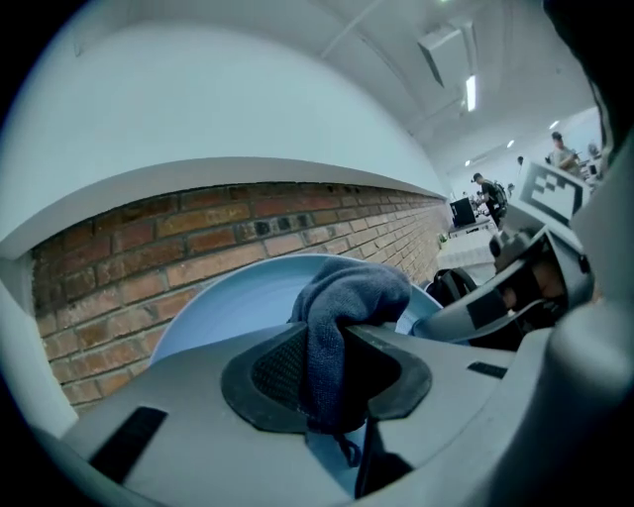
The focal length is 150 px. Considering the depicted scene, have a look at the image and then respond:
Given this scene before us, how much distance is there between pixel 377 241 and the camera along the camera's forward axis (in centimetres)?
69.1

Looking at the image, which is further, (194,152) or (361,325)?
(194,152)

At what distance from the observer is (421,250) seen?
3.432ft

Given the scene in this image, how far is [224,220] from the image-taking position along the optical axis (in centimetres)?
33.6

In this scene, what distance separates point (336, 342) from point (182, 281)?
0.353 metres

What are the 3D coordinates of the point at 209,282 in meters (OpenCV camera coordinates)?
(-0.247, 0.069, 0.289)

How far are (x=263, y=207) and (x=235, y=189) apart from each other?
0.306 feet

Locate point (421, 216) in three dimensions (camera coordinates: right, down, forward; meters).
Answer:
(0.988, -0.346, 1.265)

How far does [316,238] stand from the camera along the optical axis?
1.597ft

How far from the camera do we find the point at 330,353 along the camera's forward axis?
0.082 m

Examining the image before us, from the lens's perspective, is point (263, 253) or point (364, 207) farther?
point (364, 207)

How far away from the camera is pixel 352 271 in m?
0.104

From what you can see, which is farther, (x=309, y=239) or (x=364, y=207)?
(x=364, y=207)

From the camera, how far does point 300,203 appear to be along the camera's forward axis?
1.582 feet

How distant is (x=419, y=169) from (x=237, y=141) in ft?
5.512

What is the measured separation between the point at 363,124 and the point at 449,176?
3862mm

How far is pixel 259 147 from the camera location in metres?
0.257

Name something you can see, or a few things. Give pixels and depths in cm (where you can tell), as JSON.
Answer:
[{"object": "dark blue-grey cloth", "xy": [347, 298], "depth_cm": 9.3}, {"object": "light blue plate", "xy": [233, 308]}]
